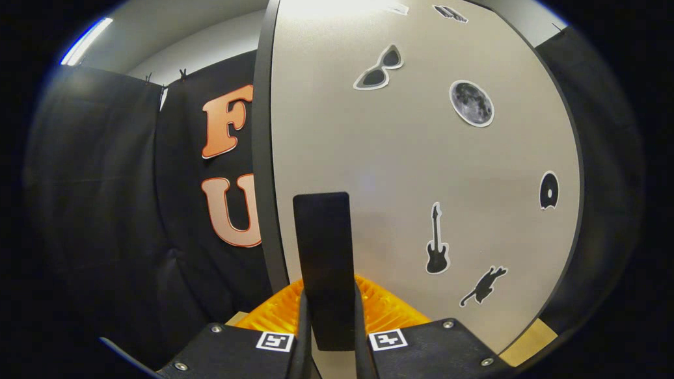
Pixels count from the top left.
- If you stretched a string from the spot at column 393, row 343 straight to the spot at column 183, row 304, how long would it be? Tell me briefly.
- About 1134 millimetres apart.
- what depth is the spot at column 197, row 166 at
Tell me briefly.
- About 768 millimetres from the camera.
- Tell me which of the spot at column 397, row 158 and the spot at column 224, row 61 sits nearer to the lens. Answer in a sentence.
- The spot at column 397, row 158 is the nearer one.
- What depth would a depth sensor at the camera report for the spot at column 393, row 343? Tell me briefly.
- Looks like 55 millimetres.
